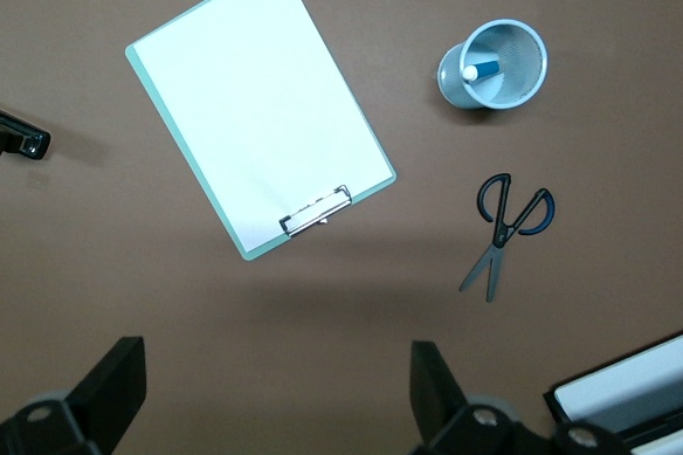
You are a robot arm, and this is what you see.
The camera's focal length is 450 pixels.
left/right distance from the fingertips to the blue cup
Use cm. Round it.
right by 24
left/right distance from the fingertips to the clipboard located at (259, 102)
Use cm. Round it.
left by 5
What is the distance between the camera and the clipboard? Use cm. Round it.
56
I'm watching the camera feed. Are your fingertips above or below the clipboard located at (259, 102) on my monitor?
below
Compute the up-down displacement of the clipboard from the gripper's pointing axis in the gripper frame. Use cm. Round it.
up by 12
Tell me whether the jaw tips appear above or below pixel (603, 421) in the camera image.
above
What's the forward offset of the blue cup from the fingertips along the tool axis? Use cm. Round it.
34
